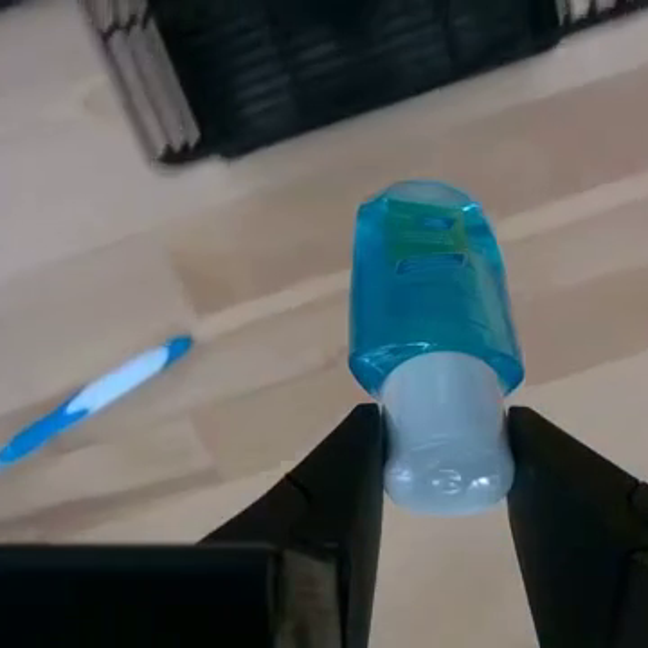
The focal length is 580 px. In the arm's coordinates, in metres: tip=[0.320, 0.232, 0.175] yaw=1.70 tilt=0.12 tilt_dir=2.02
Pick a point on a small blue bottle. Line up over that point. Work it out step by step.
Small blue bottle: at (432, 296)
Spot straight below the gripper: (440, 431)
Gap right in the picture ~ 0.001 m
Gap up in the picture ~ 0.022 m
Picture right, in the arm's axes = (cos(yaw), sin(yaw)) = (cos(1.70), sin(1.70)) = (-0.129, 0.992)
Picture up, in the arm's axes = (-sin(yaw), cos(yaw)) = (-0.992, -0.129)
Move = gap right * picture right + gap up * picture up = 0.001 * (-0.129, 0.992) + 0.022 * (-0.992, -0.129) = (-0.022, -0.002) m
New position = tip + move = (0.320, 0.232) + (-0.022, -0.002) = (0.298, 0.230) m
Length of the move = sqrt((-0.022)**2 + (-0.002)**2) = 0.022 m
Lined up before moving (within 0.02 m)? 0.022 >= 0.02, so no
